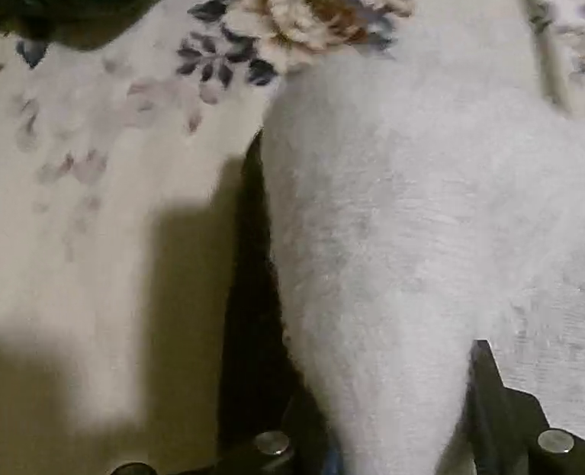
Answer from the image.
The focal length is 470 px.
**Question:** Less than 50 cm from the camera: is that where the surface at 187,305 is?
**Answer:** yes

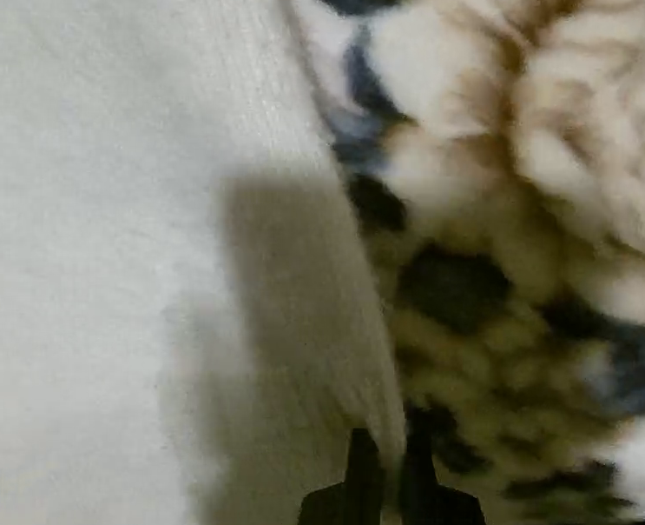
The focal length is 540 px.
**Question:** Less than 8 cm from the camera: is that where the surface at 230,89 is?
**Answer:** no

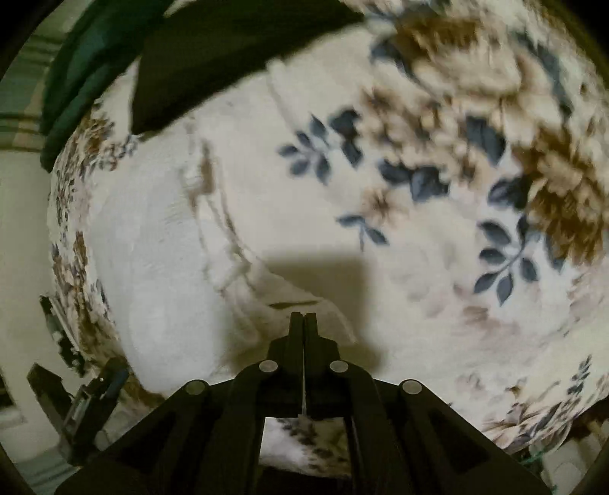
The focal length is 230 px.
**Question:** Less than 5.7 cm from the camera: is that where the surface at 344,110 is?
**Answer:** no

